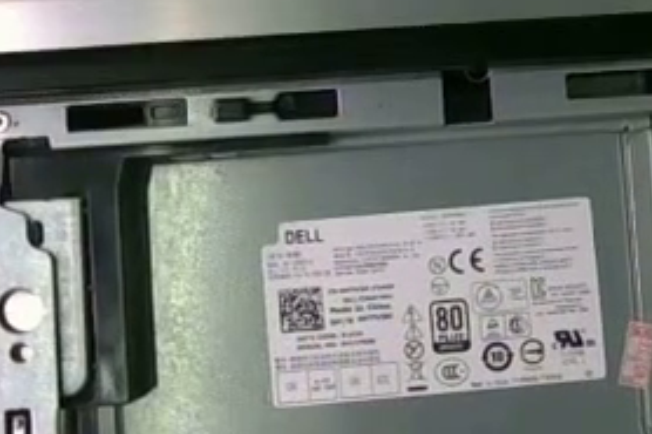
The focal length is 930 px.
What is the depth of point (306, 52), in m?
0.21
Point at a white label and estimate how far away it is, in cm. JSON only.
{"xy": [474, 299], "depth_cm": 21.6}
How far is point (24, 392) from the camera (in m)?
0.20
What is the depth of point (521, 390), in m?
0.22
